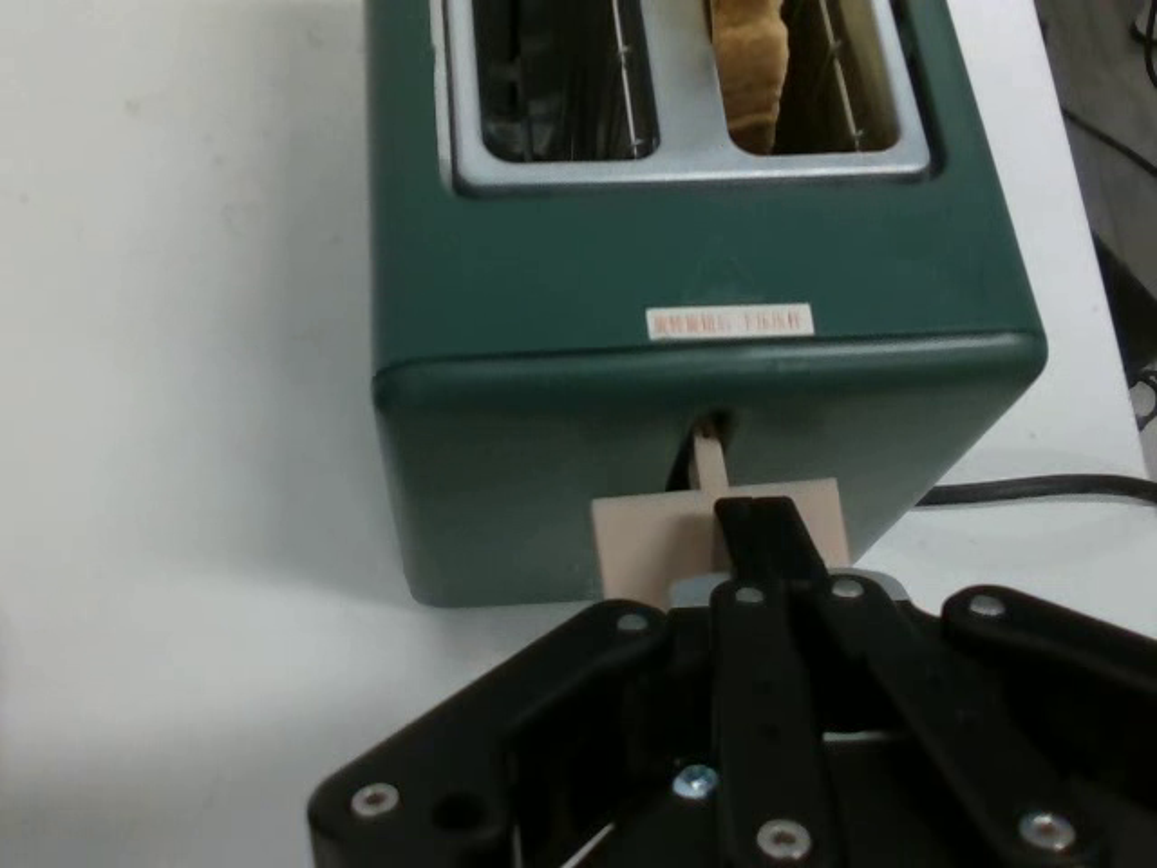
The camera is thirty-three centimetres above the table.
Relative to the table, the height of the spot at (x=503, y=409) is fifteen centimetres.
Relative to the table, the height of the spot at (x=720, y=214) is sixteen centimetres.
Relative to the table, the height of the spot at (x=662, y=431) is fourteen centimetres.
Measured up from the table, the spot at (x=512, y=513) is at nine centimetres.
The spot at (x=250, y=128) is zero centimetres above the table.
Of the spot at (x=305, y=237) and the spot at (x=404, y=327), the spot at (x=305, y=237) is lower.
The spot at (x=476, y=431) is fourteen centimetres above the table.
